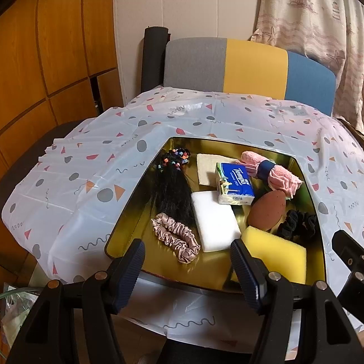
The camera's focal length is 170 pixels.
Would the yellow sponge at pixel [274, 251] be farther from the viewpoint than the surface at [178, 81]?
No
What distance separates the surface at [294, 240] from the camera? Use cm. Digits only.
21.9
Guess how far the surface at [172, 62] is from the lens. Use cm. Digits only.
90.0
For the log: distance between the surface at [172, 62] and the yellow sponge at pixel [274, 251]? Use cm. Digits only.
112.9
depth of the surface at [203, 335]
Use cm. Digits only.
14.4
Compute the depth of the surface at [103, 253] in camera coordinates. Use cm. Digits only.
22.5
